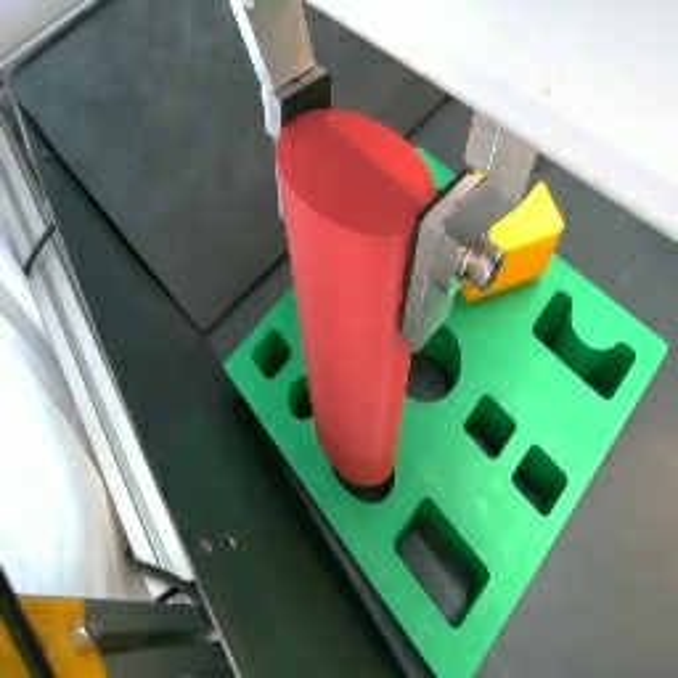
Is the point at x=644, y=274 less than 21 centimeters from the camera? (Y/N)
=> N
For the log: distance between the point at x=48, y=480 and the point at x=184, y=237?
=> Around 18.1 centimeters, point to point.
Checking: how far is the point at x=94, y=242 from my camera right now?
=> It's about 30.6 centimeters away.
